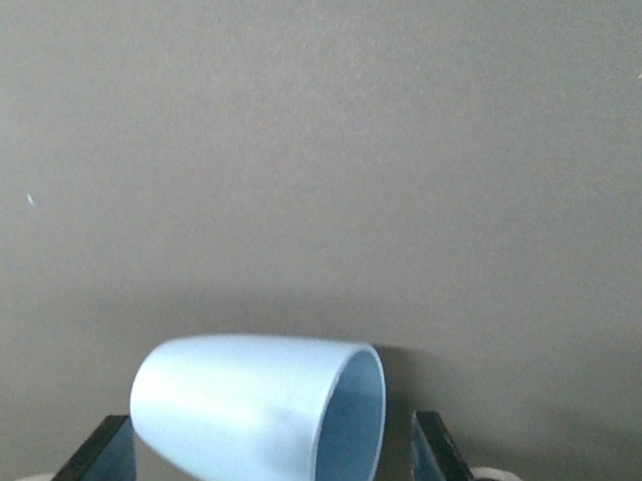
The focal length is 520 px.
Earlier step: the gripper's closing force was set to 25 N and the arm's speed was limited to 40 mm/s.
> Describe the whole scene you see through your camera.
A smooth, pale-blue cup lies on its side on a plain grey surface, with its open end facing right. The dark tips of your gripper's two fingers show at the bottom of the view, one on either side of the cup. The rest of the surface is almost bare, apart from a couple of tiny pale specks.
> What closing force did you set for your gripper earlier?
I set the gripper's closing force to 25 N.
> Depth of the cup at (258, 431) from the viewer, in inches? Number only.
7.8
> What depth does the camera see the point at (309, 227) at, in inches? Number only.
10.2
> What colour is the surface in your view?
Grey
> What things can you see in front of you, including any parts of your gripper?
A cup and two gripper fingers
